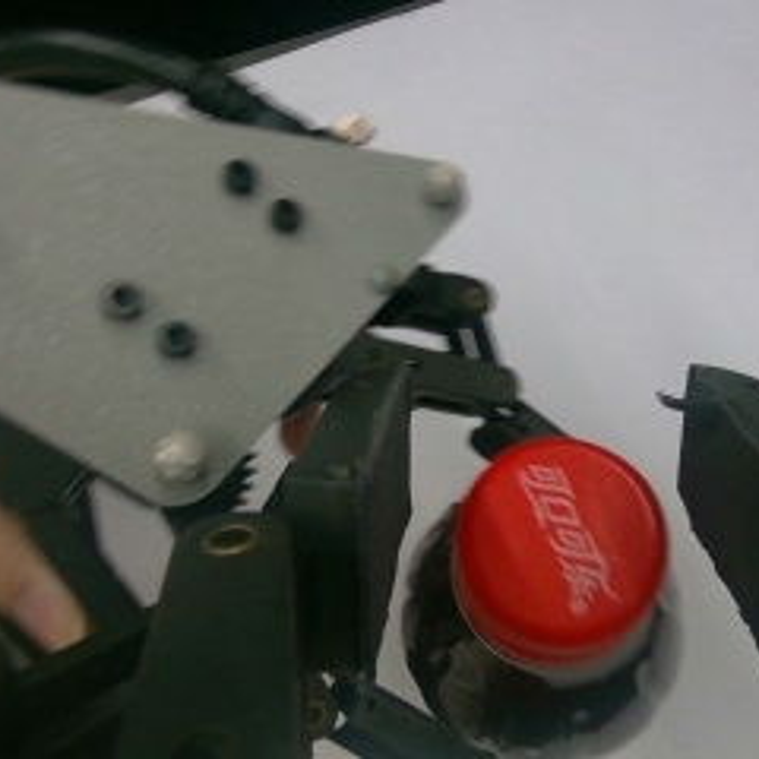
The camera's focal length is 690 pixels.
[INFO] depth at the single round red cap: 78 millimeters
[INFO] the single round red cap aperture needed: 25 millimeters
